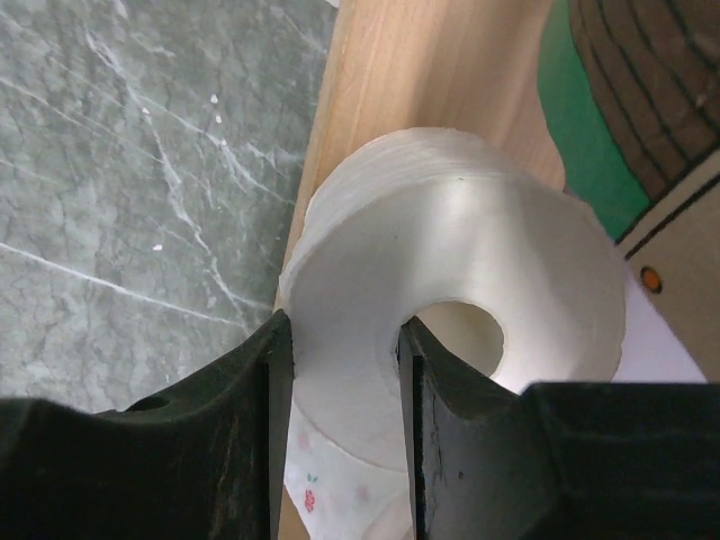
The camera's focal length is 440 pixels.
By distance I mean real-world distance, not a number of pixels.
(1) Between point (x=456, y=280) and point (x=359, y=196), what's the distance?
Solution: 0.037 metres
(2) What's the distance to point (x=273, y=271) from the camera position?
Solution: 0.313 metres
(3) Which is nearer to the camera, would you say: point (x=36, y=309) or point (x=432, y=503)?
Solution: point (x=432, y=503)
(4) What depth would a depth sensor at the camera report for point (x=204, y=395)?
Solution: 0.077 metres
